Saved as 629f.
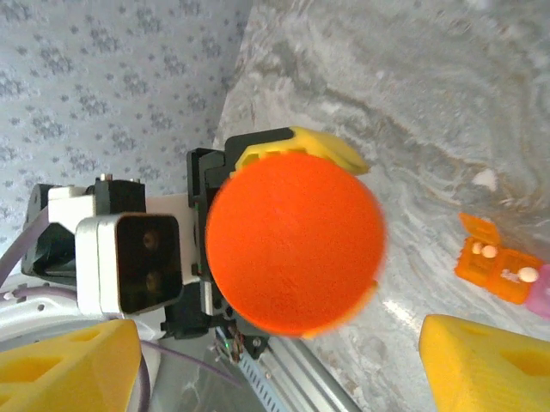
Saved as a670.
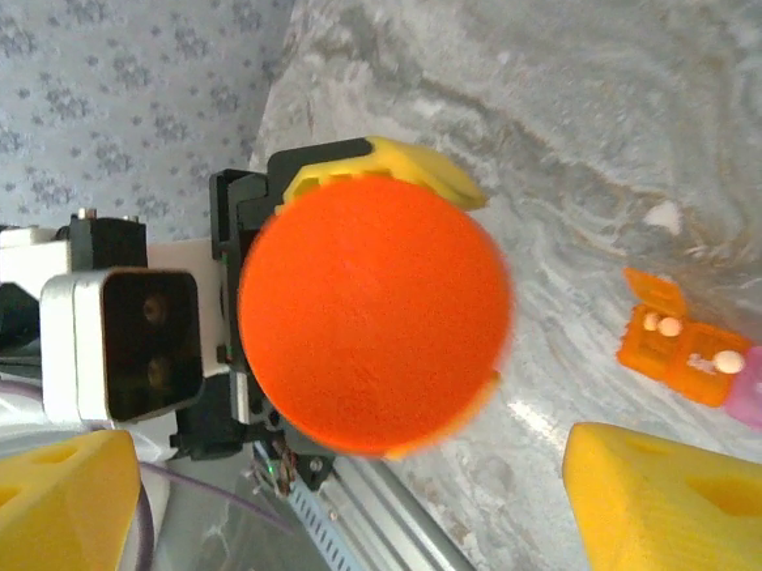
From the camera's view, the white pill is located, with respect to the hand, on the right.
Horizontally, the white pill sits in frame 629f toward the right.
